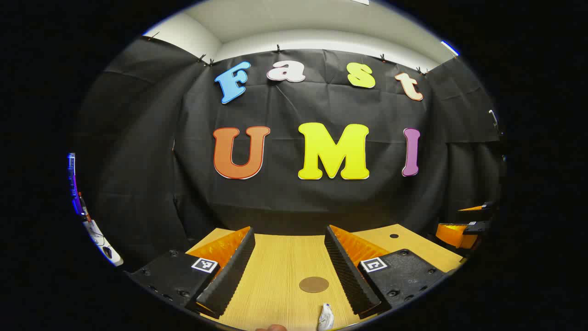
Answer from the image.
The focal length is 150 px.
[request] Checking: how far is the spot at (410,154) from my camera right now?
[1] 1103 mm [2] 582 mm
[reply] 2
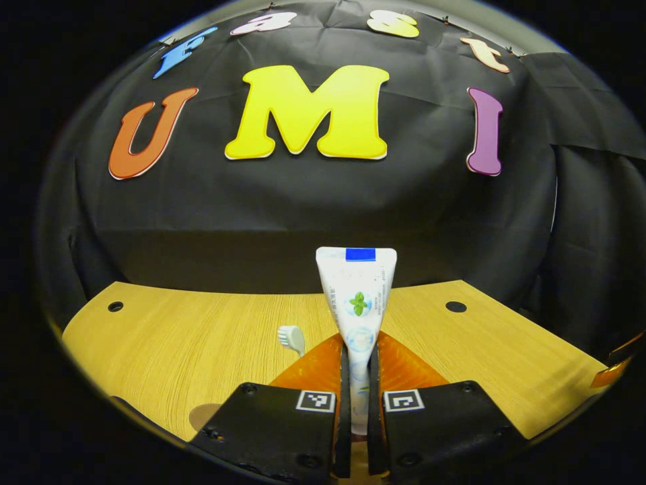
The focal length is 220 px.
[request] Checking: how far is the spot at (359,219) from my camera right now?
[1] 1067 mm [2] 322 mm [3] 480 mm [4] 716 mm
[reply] 3
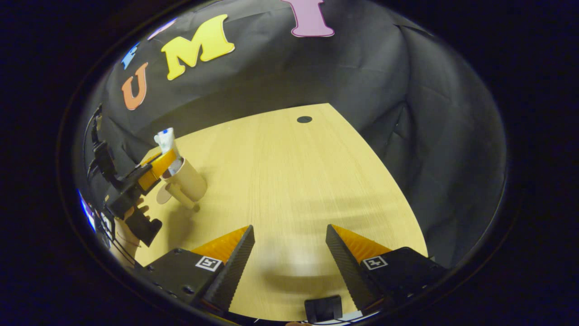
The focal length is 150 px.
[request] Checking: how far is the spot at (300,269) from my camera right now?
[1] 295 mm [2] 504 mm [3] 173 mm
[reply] 3
